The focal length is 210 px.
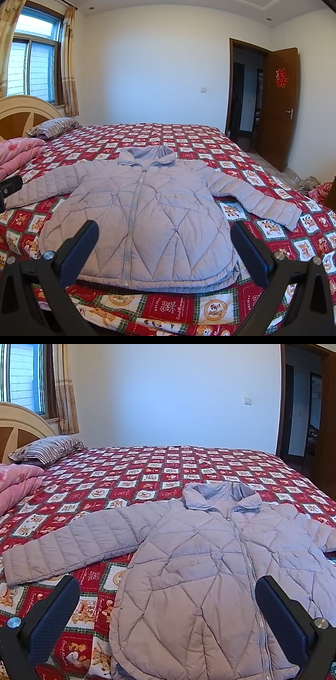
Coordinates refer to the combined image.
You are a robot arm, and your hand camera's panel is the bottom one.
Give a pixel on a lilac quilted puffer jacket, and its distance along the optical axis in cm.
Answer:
(205,575), 38.1 cm

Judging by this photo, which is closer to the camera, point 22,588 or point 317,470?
point 22,588

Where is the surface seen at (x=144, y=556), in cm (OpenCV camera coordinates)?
(-5.0, 9.5, 44.4)

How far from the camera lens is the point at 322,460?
93.12 inches

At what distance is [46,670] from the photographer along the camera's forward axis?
0.229 metres

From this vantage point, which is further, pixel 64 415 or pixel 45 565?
pixel 64 415

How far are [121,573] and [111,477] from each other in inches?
25.92

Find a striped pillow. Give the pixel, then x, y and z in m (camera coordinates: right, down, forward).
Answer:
[47, 449], at (-0.827, -0.436, 1.253)

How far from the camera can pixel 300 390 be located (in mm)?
3214

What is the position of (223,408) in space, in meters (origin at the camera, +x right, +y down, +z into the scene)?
(0.645, -1.208, 2.207)

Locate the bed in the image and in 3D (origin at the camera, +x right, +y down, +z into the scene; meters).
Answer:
[198,464], at (0.172, -0.265, 1.167)

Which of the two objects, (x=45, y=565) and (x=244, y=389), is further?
(x=244, y=389)

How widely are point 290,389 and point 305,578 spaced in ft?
14.667

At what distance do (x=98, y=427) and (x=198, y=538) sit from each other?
2288mm

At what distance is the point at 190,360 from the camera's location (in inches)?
76.91

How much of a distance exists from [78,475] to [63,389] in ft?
4.355

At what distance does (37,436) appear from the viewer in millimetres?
1474

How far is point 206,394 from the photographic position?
2143 millimetres

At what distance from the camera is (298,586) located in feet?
1.074

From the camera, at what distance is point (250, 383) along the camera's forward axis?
2.041 metres
